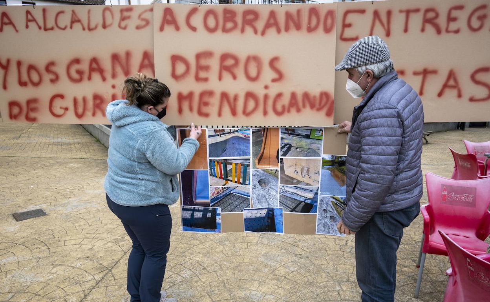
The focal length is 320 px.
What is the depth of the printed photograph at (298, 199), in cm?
292.0
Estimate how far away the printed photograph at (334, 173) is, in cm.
281.4
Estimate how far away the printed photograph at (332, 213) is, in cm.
291.8
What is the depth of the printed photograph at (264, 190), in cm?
291.0
